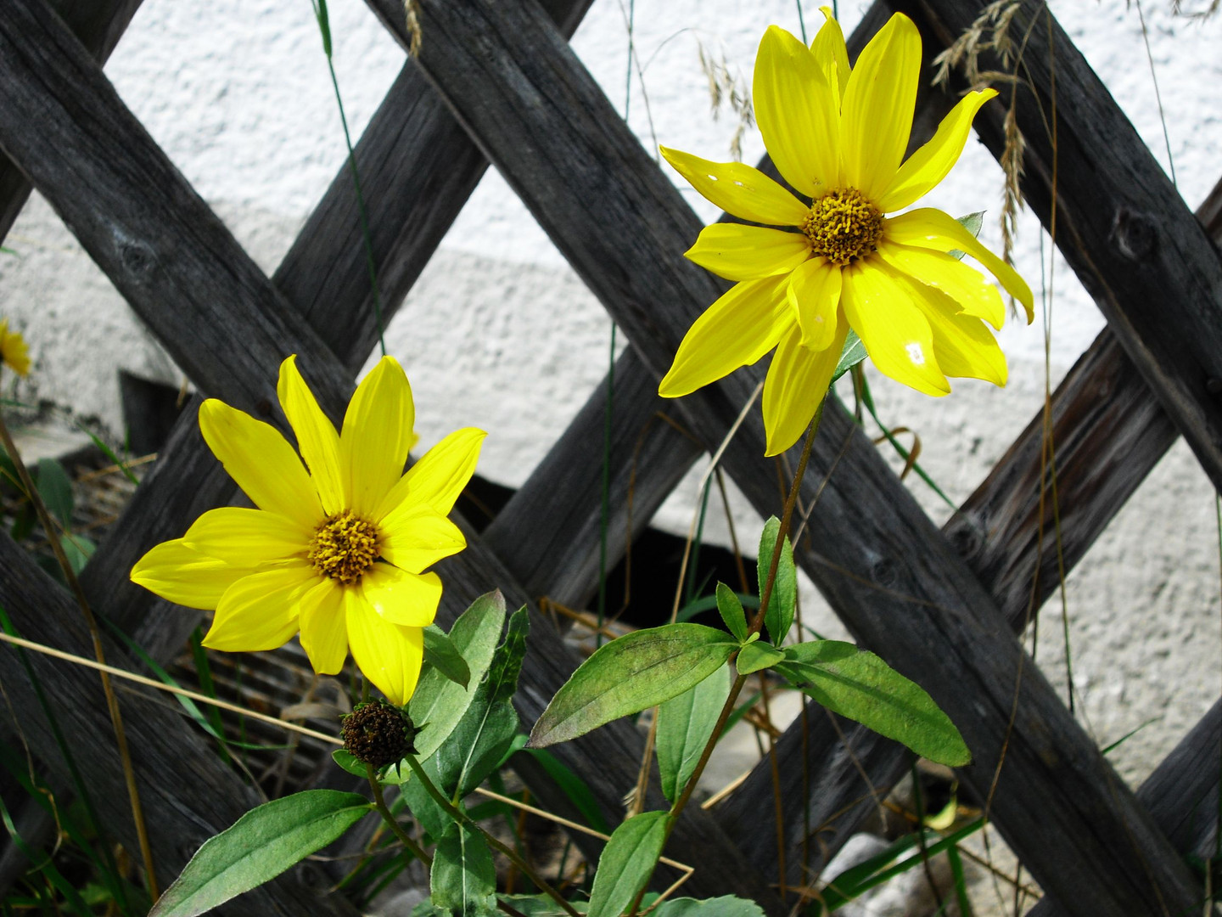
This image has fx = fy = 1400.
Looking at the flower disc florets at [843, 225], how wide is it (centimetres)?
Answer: 1.5
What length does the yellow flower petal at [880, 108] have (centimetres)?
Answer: 3.3
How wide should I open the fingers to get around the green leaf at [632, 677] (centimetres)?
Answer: 1.4
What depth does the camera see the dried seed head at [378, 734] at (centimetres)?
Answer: 25.9
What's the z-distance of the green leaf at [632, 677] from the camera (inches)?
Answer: 10.6
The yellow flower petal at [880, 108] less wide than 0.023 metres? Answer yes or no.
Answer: Yes.
